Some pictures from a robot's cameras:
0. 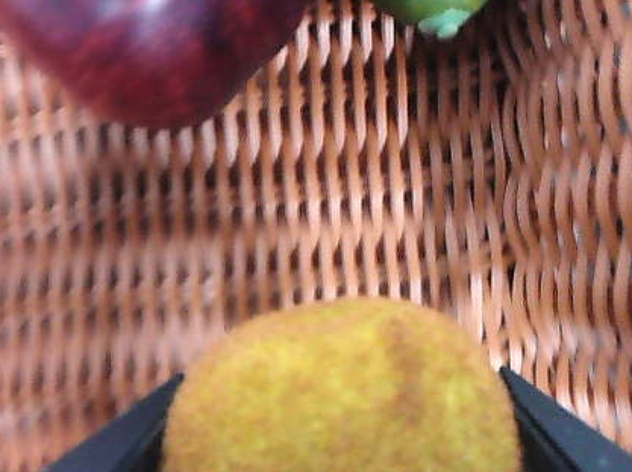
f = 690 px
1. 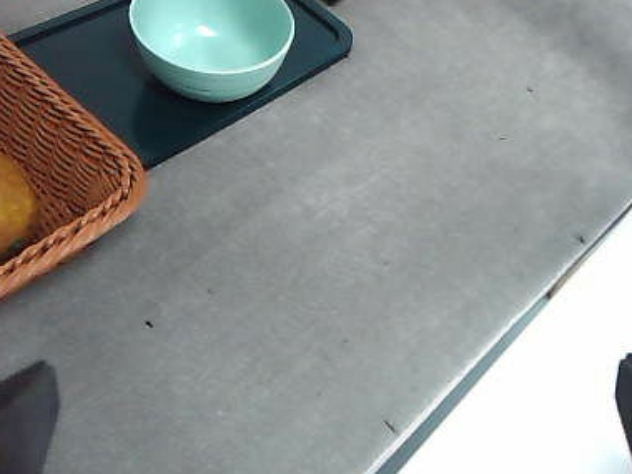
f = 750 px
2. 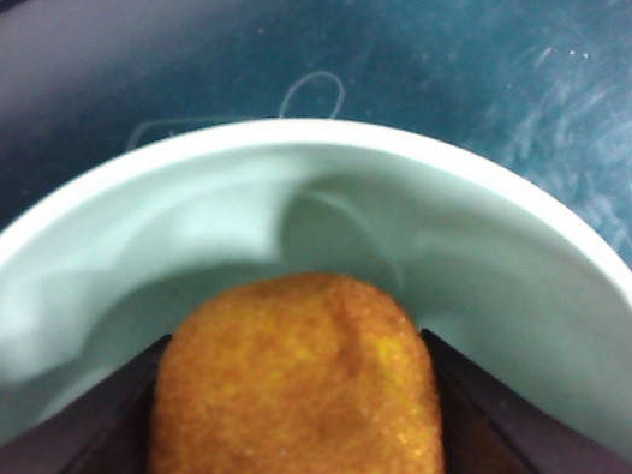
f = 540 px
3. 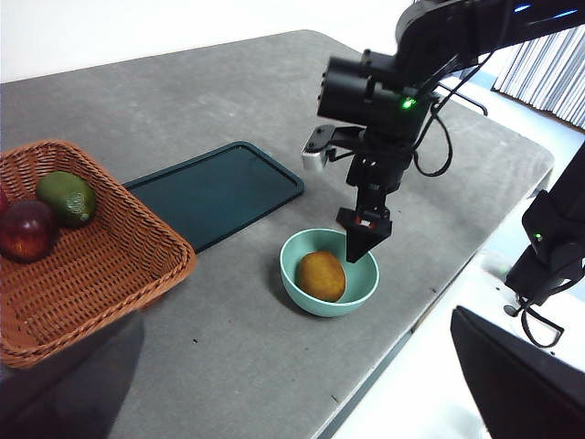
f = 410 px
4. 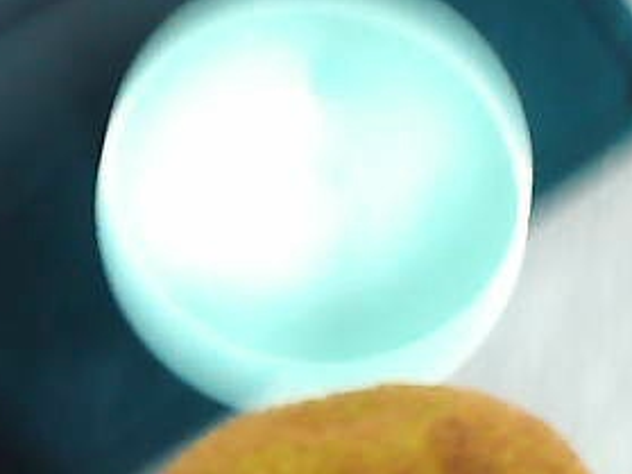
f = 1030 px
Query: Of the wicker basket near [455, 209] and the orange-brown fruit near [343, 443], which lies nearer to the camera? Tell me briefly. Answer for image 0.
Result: The orange-brown fruit is closest.
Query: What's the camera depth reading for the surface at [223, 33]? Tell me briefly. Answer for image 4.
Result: About 31.3 cm.
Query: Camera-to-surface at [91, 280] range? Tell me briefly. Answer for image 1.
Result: I'd say 47.8 cm.
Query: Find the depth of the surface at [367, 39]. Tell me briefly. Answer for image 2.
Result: Depth: 13.5 cm.
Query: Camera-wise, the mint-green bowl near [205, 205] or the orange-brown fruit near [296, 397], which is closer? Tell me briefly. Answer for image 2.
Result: That's the orange-brown fruit.
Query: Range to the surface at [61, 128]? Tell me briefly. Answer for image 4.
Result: Depth: 34.3 cm.
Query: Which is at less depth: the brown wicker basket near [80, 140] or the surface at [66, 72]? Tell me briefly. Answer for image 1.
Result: The brown wicker basket near [80, 140] is in front.
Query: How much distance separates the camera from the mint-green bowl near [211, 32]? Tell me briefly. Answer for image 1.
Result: Approximately 61.4 cm.
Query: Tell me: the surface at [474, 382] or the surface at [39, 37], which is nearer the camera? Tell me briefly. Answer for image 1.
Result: The closer one is the surface at [474, 382].
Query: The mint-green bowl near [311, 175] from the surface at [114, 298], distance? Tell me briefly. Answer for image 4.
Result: ~7.6 cm
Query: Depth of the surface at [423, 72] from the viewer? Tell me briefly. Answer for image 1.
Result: It's about 64.4 cm away.
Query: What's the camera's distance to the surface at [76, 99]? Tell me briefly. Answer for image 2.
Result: Estimated at 12.8 cm.
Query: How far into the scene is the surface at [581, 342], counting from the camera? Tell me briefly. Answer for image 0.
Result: It's about 14.6 cm away.
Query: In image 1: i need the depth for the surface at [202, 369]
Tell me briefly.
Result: Somewhere near 45.5 cm.
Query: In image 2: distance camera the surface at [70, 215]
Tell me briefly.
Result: Maybe 8.0 cm.
